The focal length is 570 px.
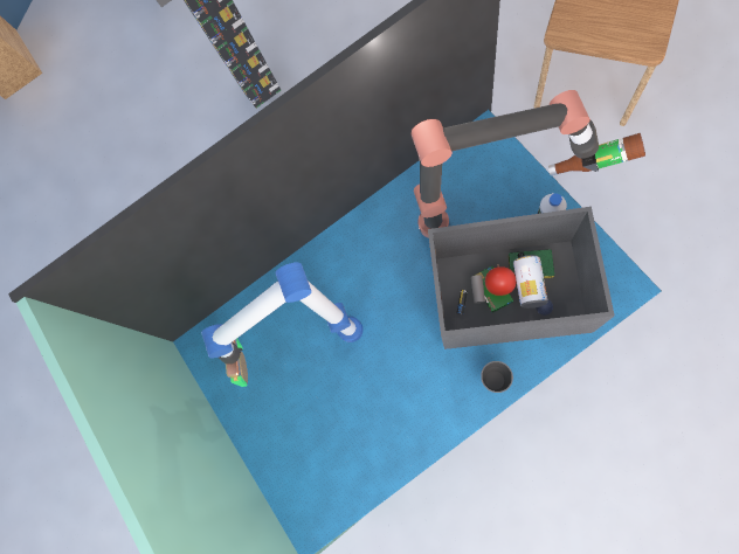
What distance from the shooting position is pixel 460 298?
1507 mm

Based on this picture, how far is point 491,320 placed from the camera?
149.4cm

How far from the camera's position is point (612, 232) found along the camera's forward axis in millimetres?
2393

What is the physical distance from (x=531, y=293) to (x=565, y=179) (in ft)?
4.23

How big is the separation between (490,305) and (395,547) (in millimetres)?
1242

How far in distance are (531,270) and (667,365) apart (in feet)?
3.89

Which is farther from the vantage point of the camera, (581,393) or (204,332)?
(581,393)

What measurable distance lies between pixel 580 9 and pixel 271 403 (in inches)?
73.04

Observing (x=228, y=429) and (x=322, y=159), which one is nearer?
(x=322, y=159)

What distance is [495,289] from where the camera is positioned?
1.43m

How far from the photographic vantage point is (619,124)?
251.1cm

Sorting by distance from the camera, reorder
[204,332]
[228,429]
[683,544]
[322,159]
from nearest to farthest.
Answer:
1. [204,332]
2. [322,159]
3. [228,429]
4. [683,544]

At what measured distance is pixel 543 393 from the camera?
2.27 meters

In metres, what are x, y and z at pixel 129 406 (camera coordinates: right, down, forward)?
(-0.492, 0.265, 1.160)

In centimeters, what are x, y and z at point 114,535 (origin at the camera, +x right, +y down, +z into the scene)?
(-108.1, 109.7, 240.1)

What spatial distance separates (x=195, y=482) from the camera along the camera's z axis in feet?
3.93

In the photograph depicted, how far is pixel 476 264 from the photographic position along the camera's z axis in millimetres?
1540
